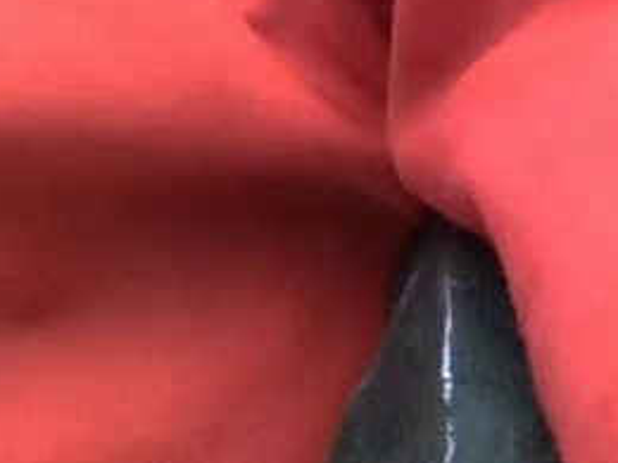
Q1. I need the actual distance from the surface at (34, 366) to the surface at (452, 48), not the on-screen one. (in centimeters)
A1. 4.3

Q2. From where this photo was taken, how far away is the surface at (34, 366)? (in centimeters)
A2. 8.2

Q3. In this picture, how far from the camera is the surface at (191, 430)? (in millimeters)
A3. 83

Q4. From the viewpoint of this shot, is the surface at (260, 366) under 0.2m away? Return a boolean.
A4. True

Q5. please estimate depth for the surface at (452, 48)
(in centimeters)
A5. 7.3

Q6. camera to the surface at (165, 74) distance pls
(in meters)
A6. 0.079

